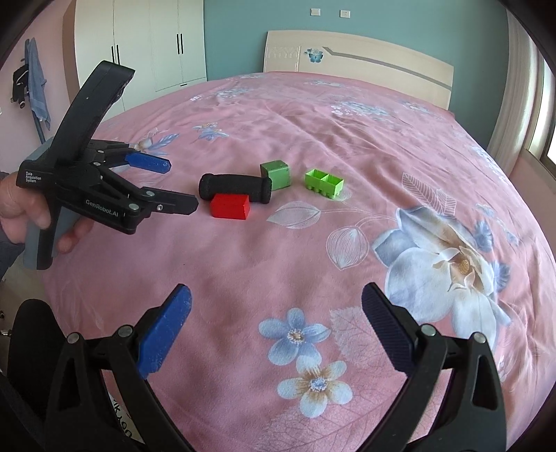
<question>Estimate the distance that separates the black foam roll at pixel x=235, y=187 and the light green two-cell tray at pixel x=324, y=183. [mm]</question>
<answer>104 mm</answer>
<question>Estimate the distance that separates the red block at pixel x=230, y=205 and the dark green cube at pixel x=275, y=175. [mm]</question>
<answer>73 mm</answer>
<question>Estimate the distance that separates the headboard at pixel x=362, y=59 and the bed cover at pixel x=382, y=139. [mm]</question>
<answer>1617 mm</answer>
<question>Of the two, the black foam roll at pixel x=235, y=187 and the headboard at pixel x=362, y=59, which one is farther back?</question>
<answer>the headboard</answer>
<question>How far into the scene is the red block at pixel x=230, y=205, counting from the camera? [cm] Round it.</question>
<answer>22 cm</answer>
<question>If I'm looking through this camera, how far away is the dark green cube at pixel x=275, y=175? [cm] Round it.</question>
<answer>26 cm</answer>
